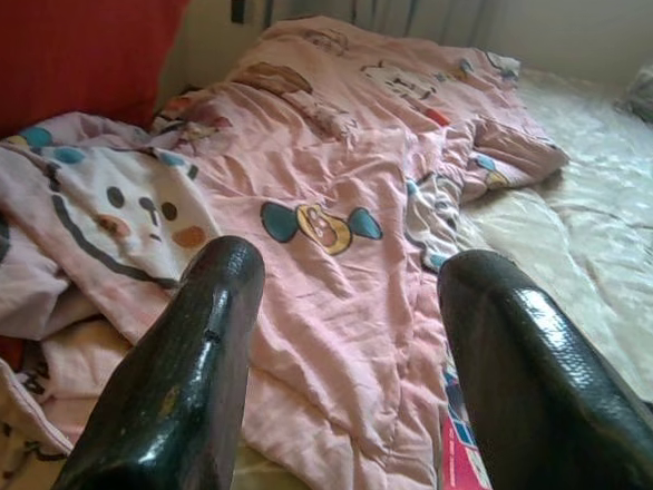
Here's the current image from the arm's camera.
1. Work out how far the spot at pixel (302, 150) is from the camera's viewpoint.
approx. 61.6 centimetres
2. Estimate the real-world distance between the spot at pixel (186, 225) and the spot at pixel (302, 150).
approx. 23.3 centimetres
3. The spot at pixel (31, 20) vs the spot at pixel (259, 134): is the first one farther from the camera?
no
4. I want to know how far the spot at pixel (303, 35) is from the camera.
approx. 113.1 centimetres
5. Which sits closer to the camera, the spot at pixel (321, 56) or the spot at pixel (84, 299), in this frame?
the spot at pixel (84, 299)
6. the camera and the spot at pixel (186, 225) more than 80 centimetres apart?
no
7. Tell me the distance between the spot at pixel (84, 299) and the spot at pixel (321, 56).
approx. 85.3 centimetres
8. So how far is the spot at pixel (259, 134) from the spot at pixel (303, 35)?
approx. 55.4 centimetres
